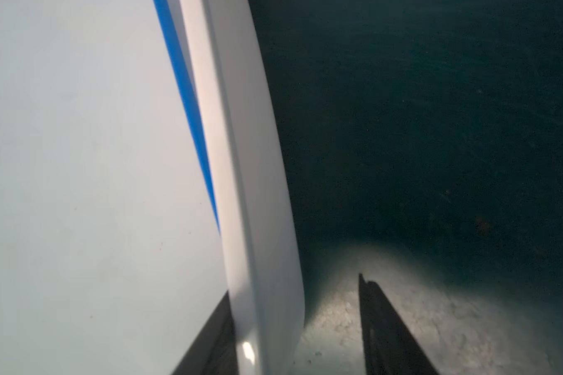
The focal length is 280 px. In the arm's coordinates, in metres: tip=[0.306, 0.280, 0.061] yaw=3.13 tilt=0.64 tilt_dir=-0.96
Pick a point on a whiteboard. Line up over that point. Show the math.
Whiteboard: at (27, 126)
Where the gripper would land: (296, 306)
Error right in the picture ≈ -0.137 m
Error up in the picture ≈ 0.060 m
Picture right, in the arm's axes = (cos(yaw), sin(yaw)) = (cos(3.13), sin(3.13)) = (-1.000, 0.012)
Picture up, in the arm's axes = (-sin(yaw), cos(yaw)) = (-0.012, -1.000)
Move = error right · picture right + error up · picture up = -0.137 · (-1.000, 0.012) + 0.060 · (-0.012, -1.000) = (0.136, -0.062) m
Goal = tip + move = (0.306, 0.280) + (0.136, -0.062) = (0.442, 0.218) m
Distance to move = √(0.136² + (-0.062)²) = 0.149 m
Lined up to begin with (within 0.02 m)? 0.149 ≥ 0.02, so no
